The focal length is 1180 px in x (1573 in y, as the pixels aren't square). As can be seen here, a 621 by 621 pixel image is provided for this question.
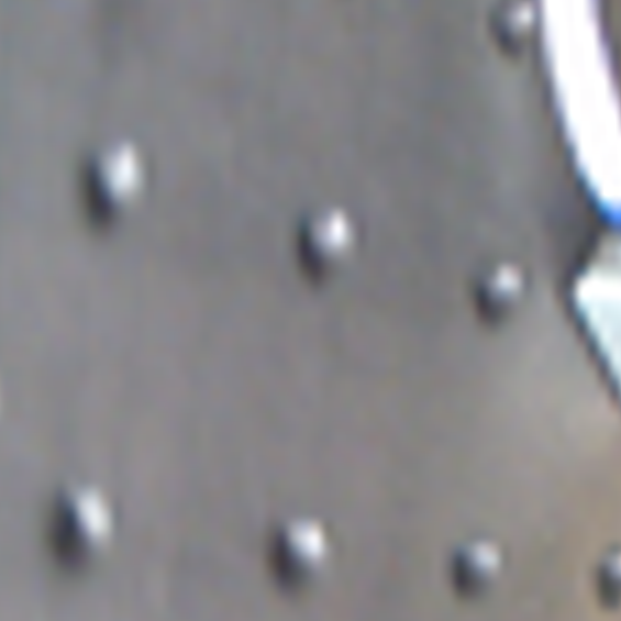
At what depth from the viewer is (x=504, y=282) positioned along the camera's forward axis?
5.46 inches

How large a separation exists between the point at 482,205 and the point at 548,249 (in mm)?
11

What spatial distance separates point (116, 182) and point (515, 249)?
5.1 cm

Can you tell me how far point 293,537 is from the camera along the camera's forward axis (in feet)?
0.40

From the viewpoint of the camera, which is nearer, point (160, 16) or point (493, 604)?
point (160, 16)

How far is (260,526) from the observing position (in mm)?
120

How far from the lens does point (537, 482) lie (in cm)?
14.1

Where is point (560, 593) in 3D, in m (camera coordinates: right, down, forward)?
(0.031, 0.027, 0.143)

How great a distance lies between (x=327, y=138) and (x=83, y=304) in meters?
0.03

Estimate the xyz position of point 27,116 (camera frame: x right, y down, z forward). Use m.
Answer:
(-0.026, -0.013, 0.107)

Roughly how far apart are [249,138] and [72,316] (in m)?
0.02

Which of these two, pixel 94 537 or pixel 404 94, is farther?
pixel 404 94

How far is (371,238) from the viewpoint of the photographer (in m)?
0.13

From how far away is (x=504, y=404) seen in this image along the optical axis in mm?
138

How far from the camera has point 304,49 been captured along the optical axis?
123 mm

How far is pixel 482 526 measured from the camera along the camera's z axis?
136mm

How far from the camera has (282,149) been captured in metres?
0.12

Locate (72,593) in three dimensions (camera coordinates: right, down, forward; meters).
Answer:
(-0.023, 0.020, 0.109)

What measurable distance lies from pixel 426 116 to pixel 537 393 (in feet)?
0.10

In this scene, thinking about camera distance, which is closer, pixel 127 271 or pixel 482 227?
pixel 127 271

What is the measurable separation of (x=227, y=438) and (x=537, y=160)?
4.9 centimetres
